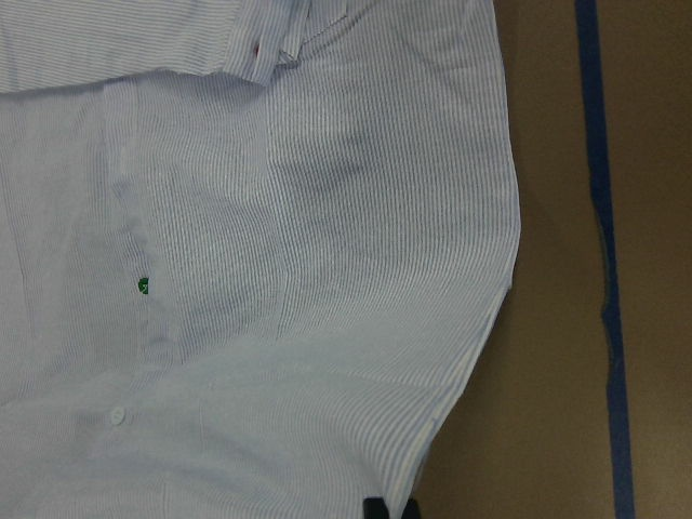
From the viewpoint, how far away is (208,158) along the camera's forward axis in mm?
324

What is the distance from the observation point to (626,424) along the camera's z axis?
27.0 cm

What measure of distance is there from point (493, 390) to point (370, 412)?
118 mm

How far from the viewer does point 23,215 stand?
1.325ft

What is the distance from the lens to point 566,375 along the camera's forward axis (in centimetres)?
27.8

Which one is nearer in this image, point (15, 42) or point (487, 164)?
point (487, 164)

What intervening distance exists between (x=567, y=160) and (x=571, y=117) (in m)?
0.02

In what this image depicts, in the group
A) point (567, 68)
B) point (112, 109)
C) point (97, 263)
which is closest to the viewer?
point (567, 68)

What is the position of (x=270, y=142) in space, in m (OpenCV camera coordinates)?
(-0.047, -0.071, 0.306)

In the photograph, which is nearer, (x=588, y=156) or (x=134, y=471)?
(x=588, y=156)

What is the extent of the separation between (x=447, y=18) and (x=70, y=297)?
0.34m

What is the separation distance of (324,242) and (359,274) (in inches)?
1.15

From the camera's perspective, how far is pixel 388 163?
29.2cm

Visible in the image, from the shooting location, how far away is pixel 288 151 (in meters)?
0.30

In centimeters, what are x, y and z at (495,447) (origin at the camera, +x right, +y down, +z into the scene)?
(8.8, 11.3, 29.8)

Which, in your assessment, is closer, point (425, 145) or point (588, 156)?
point (588, 156)

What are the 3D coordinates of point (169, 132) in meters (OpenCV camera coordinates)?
(-0.120, -0.085, 0.337)

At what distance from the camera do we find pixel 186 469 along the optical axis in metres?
0.28

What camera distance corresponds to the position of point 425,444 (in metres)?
0.17

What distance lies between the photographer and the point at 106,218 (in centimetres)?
37.0

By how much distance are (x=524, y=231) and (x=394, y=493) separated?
0.17 m

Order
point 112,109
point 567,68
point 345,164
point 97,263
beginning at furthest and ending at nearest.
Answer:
point 97,263
point 112,109
point 345,164
point 567,68

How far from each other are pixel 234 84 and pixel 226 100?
0.01 meters
